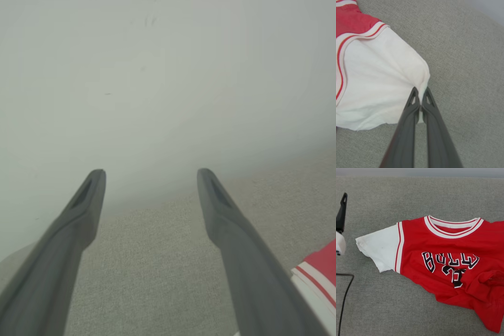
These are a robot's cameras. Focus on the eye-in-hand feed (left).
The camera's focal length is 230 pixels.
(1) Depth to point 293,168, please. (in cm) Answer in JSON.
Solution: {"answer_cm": 38.2}
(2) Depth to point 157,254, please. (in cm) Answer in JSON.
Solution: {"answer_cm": 29.6}
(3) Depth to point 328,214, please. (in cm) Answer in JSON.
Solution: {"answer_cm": 28.3}
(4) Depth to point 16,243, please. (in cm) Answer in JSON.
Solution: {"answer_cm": 56.6}
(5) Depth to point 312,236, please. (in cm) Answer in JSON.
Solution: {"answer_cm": 26.4}
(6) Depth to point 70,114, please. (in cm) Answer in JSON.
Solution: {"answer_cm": 42.2}
